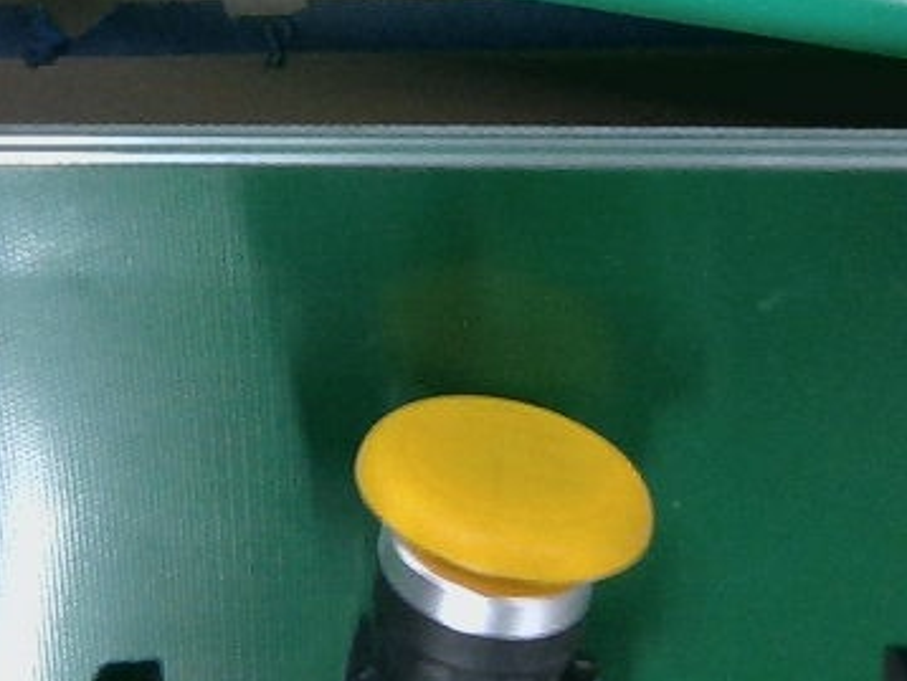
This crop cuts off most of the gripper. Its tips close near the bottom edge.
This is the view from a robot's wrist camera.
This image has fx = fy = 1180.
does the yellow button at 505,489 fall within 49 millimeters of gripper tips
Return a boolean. true
